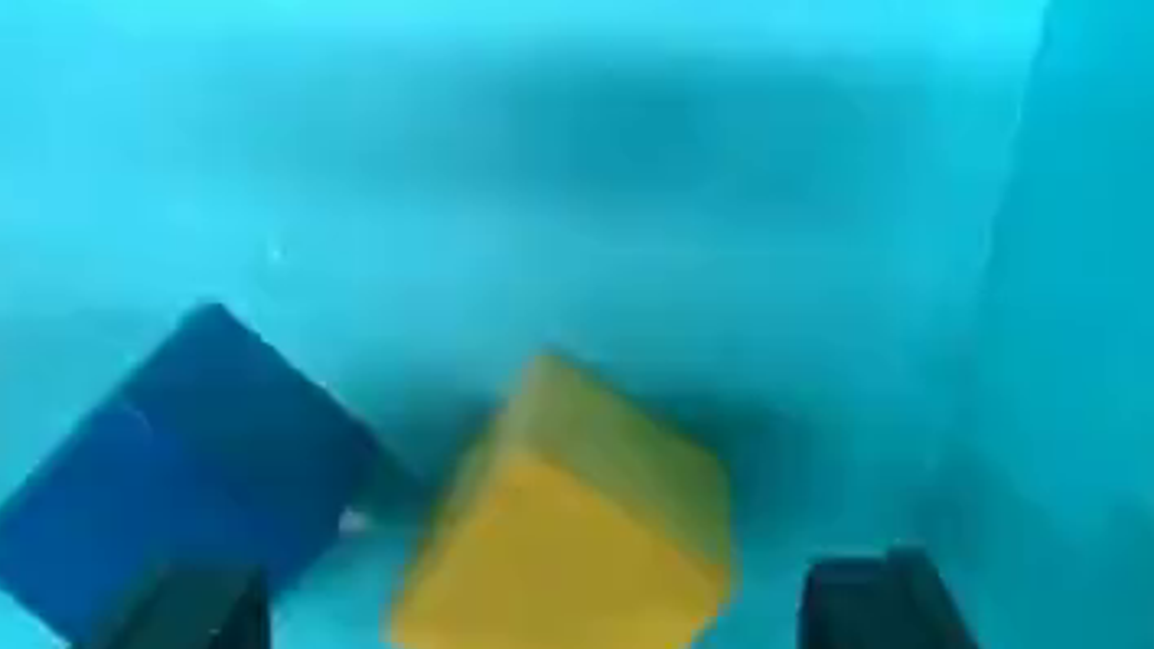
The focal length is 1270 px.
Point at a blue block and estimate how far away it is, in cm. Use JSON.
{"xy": [216, 458], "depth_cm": 23.6}
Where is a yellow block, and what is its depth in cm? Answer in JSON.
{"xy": [572, 565], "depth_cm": 22.7}
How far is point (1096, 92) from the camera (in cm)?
22.3
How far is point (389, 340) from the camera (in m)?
0.271
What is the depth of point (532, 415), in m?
0.240
